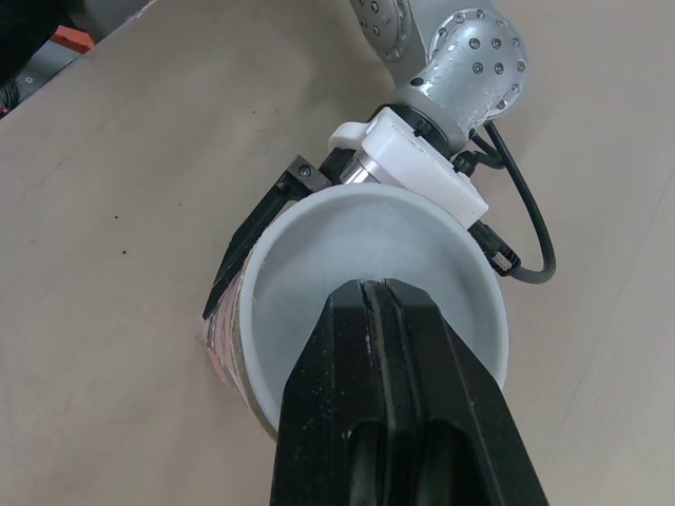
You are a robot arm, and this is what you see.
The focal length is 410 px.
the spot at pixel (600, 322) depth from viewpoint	32.4 cm
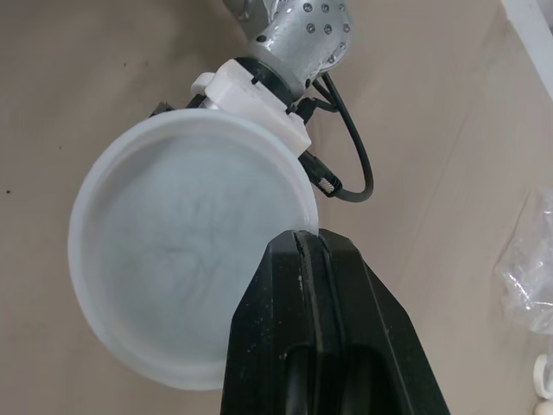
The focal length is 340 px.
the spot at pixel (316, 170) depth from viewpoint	19.3 cm
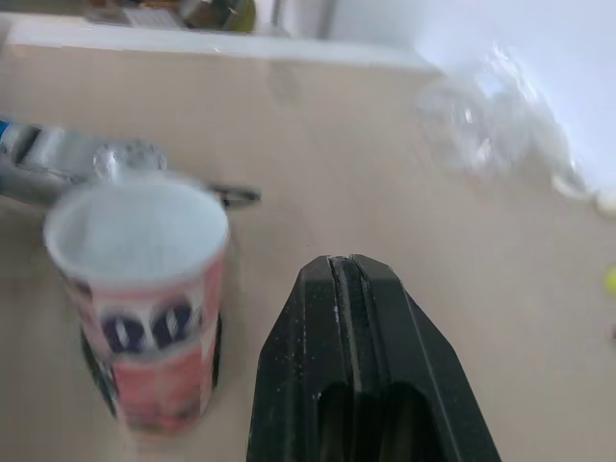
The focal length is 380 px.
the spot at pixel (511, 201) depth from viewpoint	50.7 cm
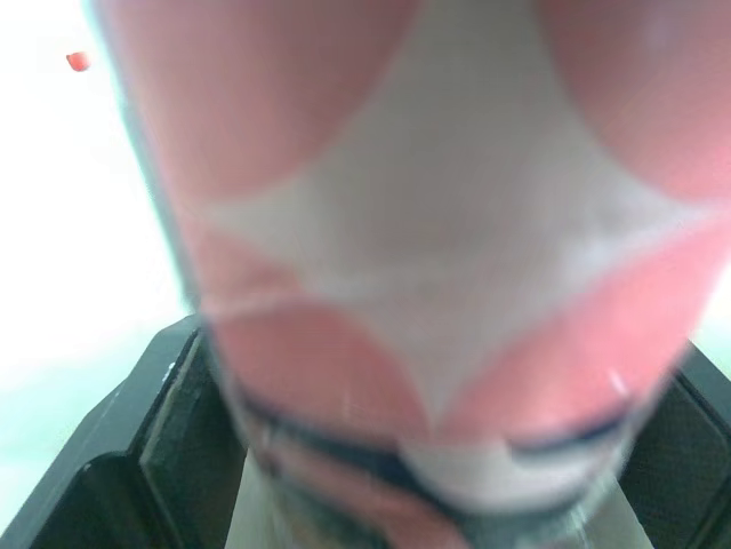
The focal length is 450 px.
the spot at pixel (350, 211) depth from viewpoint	6.5 cm
